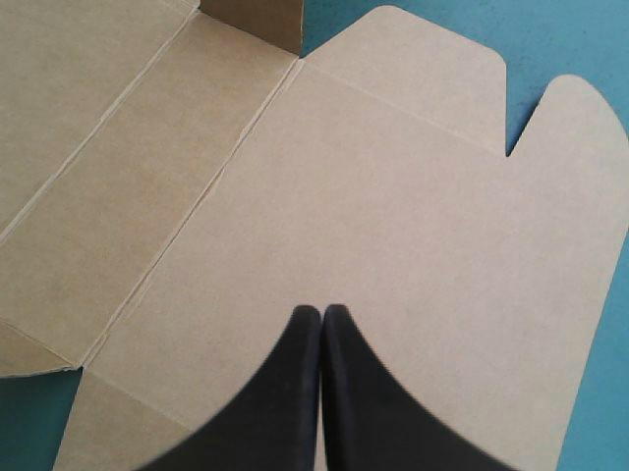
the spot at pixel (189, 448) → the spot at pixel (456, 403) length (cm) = 28.0
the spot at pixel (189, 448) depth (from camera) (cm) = 6.4
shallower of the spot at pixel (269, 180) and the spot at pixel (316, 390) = spot at pixel (316, 390)
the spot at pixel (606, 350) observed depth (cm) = 33.0
